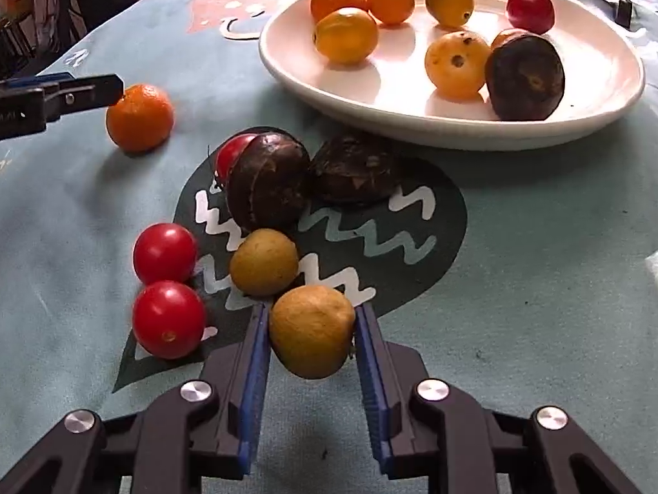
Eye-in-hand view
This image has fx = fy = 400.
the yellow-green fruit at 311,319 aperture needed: 0.024 metres
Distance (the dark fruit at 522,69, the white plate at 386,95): 0.080 metres
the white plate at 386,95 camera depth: 0.218 metres
